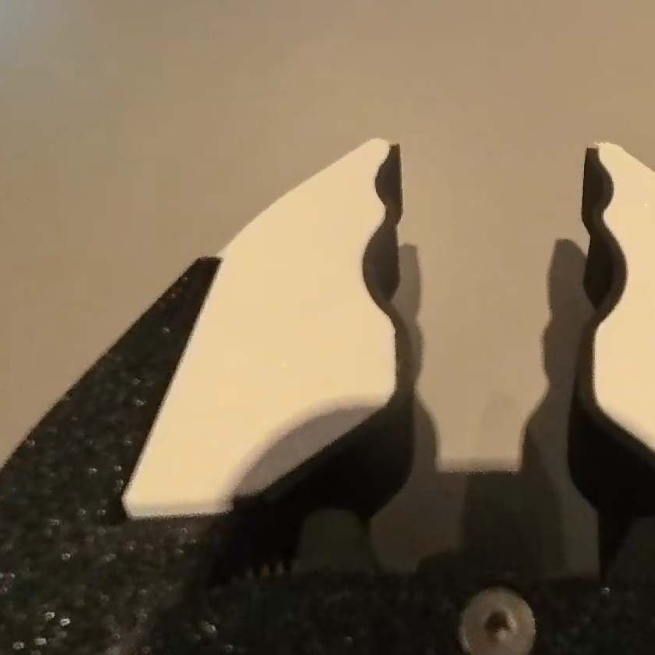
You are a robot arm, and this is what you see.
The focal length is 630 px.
Q1. Looking at this photo, is the spot at 599,495 or the spot at 419,212 farther from where the picture was taken?
A1. the spot at 419,212

Q2. The spot at 141,499 or the spot at 643,16: which one is nearer the camera?
A2. the spot at 141,499

Q3. depth of the spot at 642,300
Roughly is fine.
A3. 3 inches

